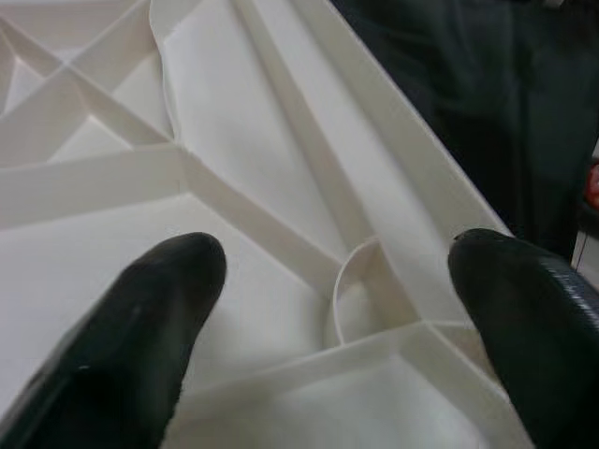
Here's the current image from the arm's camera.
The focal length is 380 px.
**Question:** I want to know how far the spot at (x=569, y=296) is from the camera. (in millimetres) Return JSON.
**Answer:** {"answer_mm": 63}

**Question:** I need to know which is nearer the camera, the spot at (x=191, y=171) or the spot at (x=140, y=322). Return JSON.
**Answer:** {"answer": "spot at (x=140, y=322)"}

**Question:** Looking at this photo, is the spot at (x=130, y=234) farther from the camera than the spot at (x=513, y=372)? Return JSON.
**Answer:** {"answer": true}

